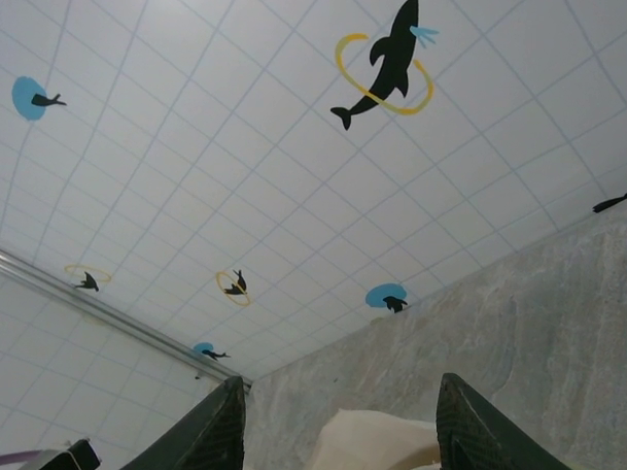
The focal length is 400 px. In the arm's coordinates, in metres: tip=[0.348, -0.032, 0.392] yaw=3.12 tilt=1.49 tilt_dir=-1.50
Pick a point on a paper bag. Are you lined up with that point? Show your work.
Paper bag: pixel (364, 447)
Going straight down, the gripper lands: below the picture
Offset right in the picture ≈ -0.127 m
Offset up in the picture ≈ 0.096 m
Picture right, in the arm's axes = (cos(yaw), sin(yaw)) = (cos(3.12), sin(3.12)) = (-1.000, 0.022)
Picture up, in the arm's axes = (-sin(yaw), cos(yaw)) = (-0.022, -1.000)
Move = offset right × picture right + offset up × picture up = -0.127 × (-1.000, 0.022) + 0.096 × (-0.022, -1.000) = (0.125, -0.099) m
New position = tip + move = (0.348, -0.032) + (0.125, -0.099) = (0.473, -0.131) m
Length of the move = √(0.125² + (-0.099)²) = 0.159 m
Lined up (within 0.02 m)? 0.159 ≥ 0.02, so no
